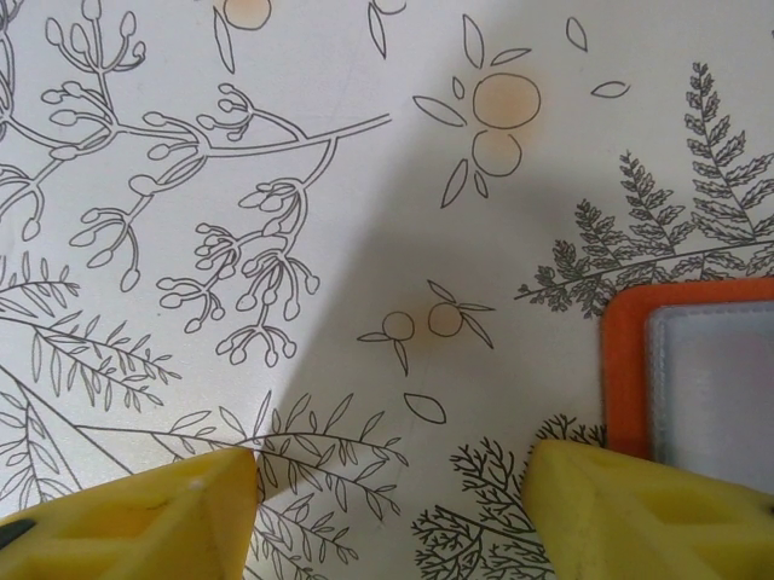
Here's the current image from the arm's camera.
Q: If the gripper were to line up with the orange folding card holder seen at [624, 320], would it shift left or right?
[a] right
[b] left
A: a
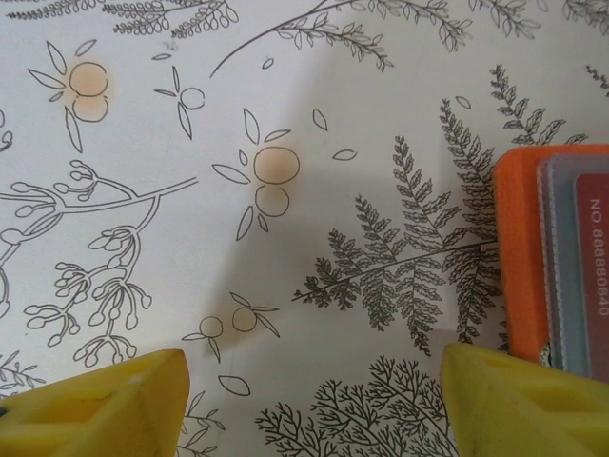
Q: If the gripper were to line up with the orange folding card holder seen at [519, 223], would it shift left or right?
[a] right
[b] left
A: a
